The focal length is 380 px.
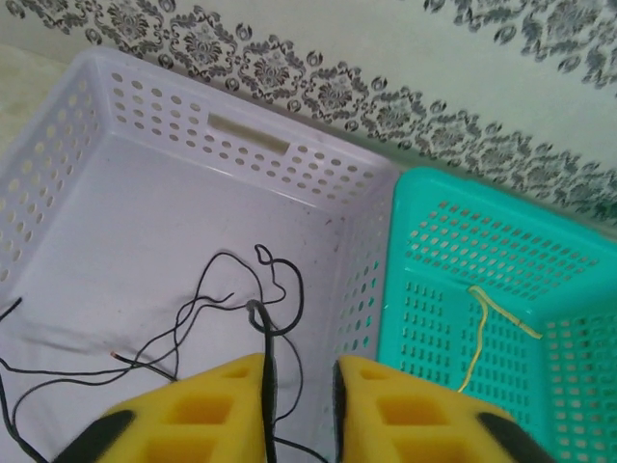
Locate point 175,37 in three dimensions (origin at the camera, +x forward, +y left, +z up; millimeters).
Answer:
(308, 103, 162)

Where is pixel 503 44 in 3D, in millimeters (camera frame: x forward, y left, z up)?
(279, -150, 141)

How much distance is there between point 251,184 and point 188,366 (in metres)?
0.166

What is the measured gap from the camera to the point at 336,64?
312 mm

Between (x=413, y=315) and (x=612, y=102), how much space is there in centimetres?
24.3

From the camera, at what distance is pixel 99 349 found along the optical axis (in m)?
0.265

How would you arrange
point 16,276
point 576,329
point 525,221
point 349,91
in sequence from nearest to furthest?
point 16,276 < point 525,221 < point 349,91 < point 576,329

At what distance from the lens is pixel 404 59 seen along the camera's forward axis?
0.984 ft

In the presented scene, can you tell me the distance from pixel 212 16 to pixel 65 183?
0.170 meters

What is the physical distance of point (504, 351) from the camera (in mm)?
371

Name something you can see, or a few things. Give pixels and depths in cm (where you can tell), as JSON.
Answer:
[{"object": "lilac basket", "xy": [252, 135], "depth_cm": 30.7}, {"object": "yellow-olive strand", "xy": [479, 329]}]

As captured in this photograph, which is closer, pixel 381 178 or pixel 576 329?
pixel 381 178

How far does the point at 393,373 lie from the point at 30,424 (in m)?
0.263

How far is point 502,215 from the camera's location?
1.011 feet

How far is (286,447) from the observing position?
0.277m

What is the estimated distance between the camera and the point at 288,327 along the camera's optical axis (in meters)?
0.313

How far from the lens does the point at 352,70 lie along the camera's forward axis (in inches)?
12.45

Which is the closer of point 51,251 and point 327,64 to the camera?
point 51,251
